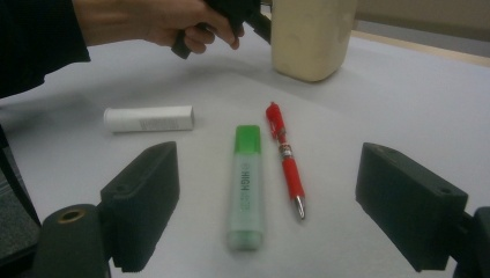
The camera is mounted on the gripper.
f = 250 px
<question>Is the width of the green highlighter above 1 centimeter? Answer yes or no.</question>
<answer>Yes</answer>
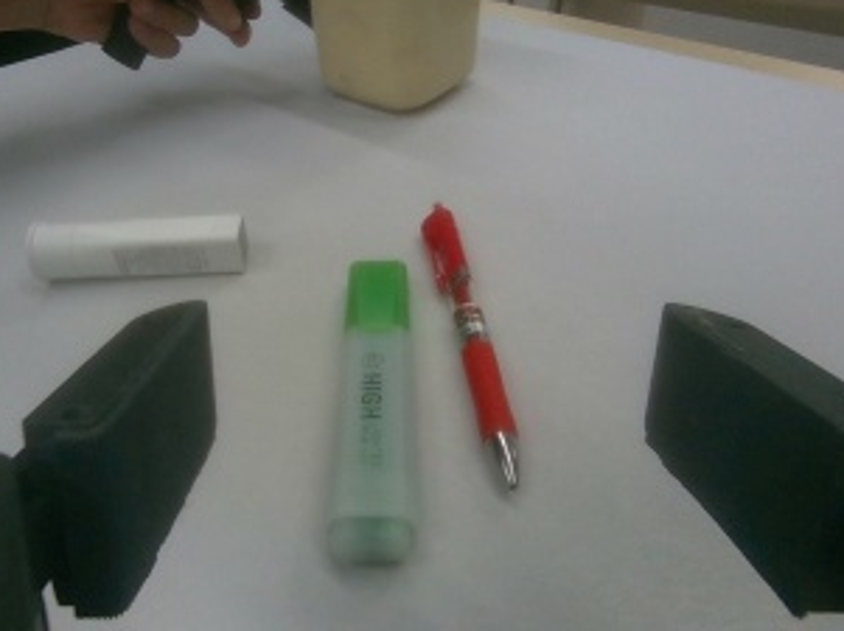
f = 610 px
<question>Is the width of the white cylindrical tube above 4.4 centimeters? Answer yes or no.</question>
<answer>No</answer>
